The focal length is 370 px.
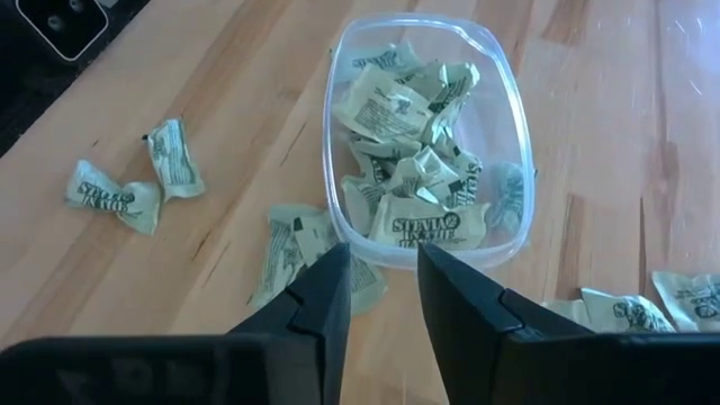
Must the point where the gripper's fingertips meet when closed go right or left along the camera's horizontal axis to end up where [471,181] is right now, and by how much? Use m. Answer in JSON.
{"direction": "right", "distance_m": 0.053}

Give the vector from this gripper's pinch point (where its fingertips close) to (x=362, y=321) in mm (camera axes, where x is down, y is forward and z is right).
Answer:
(41, 72, -8)

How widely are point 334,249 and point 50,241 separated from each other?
179mm

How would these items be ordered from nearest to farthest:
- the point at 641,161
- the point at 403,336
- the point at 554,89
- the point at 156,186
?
the point at 403,336 → the point at 156,186 → the point at 641,161 → the point at 554,89

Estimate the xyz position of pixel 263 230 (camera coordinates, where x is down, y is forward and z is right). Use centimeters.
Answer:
(1.5, 19.9, -5.1)

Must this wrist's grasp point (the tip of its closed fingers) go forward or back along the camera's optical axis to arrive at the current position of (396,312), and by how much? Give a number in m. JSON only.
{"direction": "forward", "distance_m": 0.075}

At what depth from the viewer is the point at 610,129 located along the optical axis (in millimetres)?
241

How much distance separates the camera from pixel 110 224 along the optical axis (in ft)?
0.641

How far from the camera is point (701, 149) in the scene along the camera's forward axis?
0.780 ft

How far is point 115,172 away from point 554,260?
9.92 inches

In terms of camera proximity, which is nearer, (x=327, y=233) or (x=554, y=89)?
(x=327, y=233)

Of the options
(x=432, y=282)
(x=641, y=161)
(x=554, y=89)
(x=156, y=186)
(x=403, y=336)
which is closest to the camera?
(x=432, y=282)

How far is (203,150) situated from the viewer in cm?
21.8

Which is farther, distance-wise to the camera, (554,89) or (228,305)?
(554,89)

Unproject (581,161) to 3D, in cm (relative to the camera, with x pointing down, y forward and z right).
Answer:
(-2.5, 22.9, 14.1)

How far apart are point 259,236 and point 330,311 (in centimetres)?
14.0

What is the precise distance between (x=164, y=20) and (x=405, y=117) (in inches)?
8.00

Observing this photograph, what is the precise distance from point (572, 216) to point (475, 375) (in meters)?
0.176

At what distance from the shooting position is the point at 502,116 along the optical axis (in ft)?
0.716

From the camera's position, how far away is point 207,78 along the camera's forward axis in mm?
243

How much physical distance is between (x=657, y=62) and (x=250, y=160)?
11.94 inches

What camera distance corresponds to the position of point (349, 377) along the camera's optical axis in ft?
0.558

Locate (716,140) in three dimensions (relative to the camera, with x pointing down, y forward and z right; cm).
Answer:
(-4.1, 24.2, 23.9)

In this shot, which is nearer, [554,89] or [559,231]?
[559,231]

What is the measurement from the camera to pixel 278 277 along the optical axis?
18.1 centimetres

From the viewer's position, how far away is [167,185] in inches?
7.69

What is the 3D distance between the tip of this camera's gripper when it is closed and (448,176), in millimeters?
86
